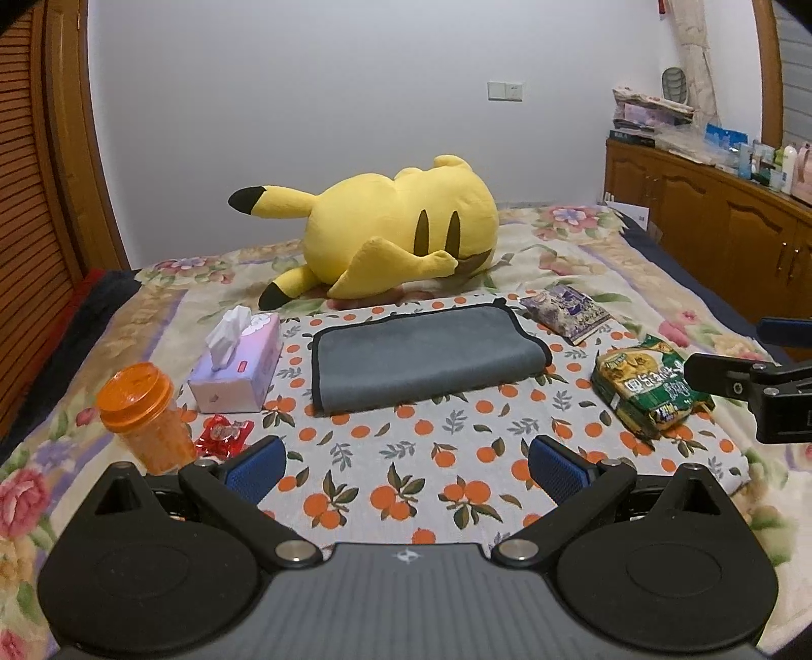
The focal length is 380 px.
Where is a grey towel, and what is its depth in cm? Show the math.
Location: (390, 360)
Edge pixels: (313, 375), (528, 334)
Span in the image = sqrt((528 - 313)^2 + (375 - 334)^2) = 219 px
Actual span ≈ 30.0 cm
Depth = focal length * actual span / span in the image = 380 * 30.0 / 219 = 52.1 cm
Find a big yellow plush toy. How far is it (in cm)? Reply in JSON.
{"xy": [376, 232], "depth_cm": 64.1}
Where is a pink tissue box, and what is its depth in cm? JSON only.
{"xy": [238, 388], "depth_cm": 41.6}
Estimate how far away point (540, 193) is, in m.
1.728
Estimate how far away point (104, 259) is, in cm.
130.5
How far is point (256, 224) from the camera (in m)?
1.601
